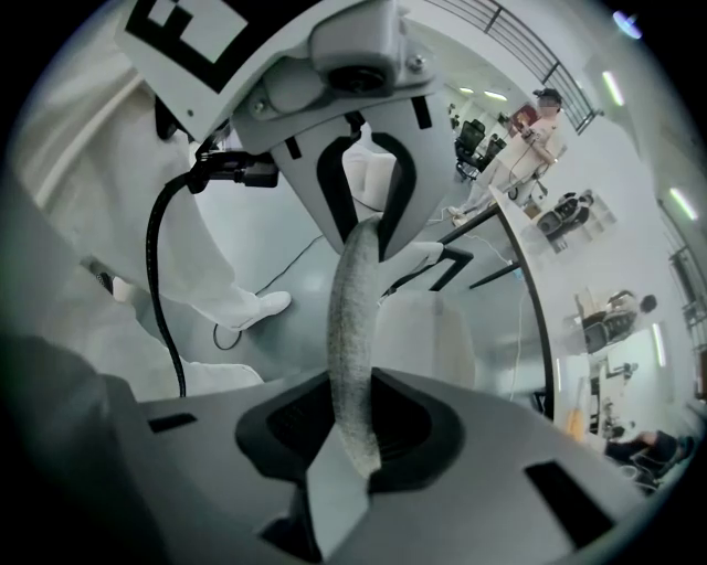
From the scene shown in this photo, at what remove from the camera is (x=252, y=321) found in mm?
673

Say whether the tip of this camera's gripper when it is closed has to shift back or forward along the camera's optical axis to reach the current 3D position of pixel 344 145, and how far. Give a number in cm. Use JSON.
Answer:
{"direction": "back", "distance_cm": 3.5}

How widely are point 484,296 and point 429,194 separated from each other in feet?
5.507

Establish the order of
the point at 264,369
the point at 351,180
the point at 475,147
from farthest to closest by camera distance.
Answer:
1. the point at 475,147
2. the point at 351,180
3. the point at 264,369

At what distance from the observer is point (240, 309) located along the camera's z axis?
571 millimetres

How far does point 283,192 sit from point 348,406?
146.8 centimetres

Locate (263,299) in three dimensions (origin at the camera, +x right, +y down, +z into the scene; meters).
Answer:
(-0.452, 0.072, 0.752)

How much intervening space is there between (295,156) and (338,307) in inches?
3.56

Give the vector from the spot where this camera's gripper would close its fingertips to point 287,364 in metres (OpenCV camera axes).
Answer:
(-0.323, 0.334, 0.622)

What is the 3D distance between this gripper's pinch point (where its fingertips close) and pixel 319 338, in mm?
763

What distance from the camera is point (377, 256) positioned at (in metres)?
0.118

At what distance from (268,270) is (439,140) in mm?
1006

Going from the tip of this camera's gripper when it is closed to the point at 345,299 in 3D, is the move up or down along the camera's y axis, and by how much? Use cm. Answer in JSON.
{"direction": "up", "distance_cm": 4.4}

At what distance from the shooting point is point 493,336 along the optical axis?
1.187m

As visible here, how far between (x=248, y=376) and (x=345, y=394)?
0.664 meters

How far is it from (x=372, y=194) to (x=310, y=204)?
50.86 inches

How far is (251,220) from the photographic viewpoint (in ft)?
3.323

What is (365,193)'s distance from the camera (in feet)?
4.031

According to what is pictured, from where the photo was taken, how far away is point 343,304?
0.102m

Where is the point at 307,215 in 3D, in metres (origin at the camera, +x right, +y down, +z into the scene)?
(-0.346, -0.496, 1.116)

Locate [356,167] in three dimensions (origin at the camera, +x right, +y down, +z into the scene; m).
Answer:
(0.002, -0.836, 1.038)

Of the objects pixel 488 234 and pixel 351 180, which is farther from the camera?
pixel 488 234

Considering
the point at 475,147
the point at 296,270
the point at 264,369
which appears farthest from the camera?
the point at 475,147

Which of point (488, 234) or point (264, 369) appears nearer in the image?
point (264, 369)

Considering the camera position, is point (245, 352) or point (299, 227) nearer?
point (245, 352)

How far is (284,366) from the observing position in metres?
0.720

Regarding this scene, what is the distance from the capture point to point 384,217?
0.101 metres
